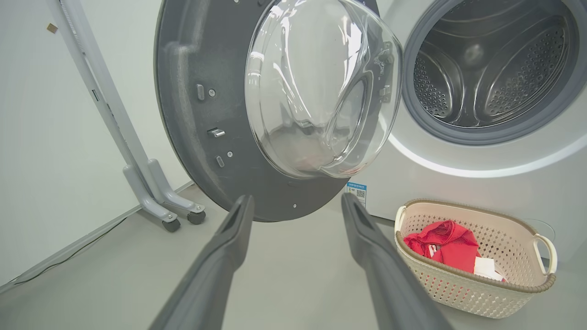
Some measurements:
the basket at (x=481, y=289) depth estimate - 16.4 in
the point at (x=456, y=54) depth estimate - 26.6 in
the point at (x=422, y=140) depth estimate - 21.5 in
